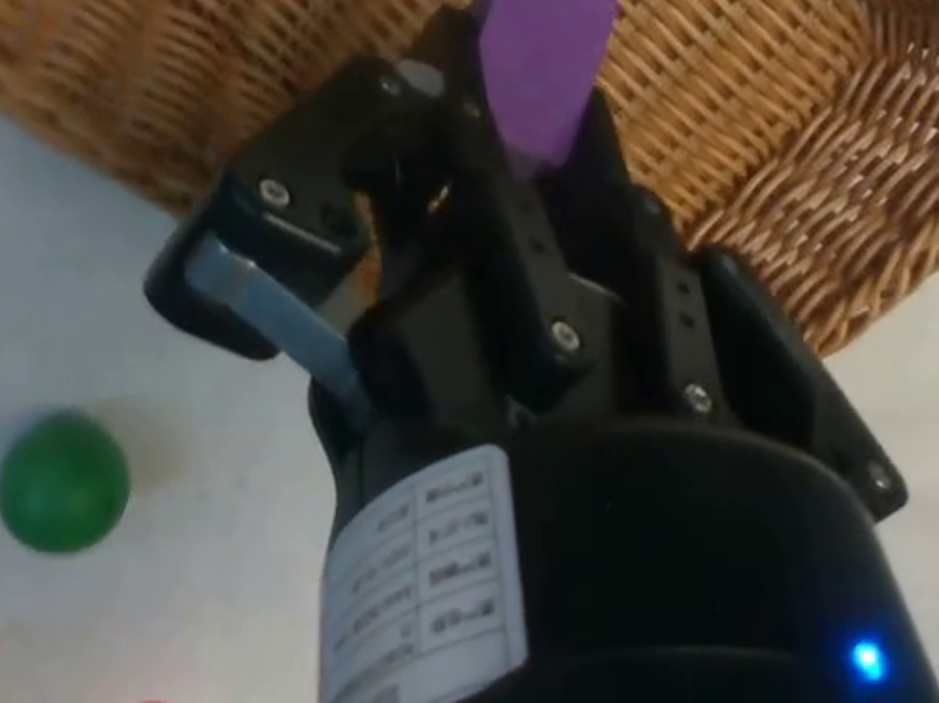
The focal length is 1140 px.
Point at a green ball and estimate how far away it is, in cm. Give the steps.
Pixel: (65, 481)
Endpoints: (14, 536), (112, 437)
Size in the image = √((112 − 14)² + (536 − 437)²) = 139 px
Physical size ≈ 4.5 cm
Depth = focal length × physical size ÷ size in the image = 1140 × 4.5 ÷ 139 = 36.9 cm
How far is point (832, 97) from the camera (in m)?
0.380
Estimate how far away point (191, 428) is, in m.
0.417
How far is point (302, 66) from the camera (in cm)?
33.8
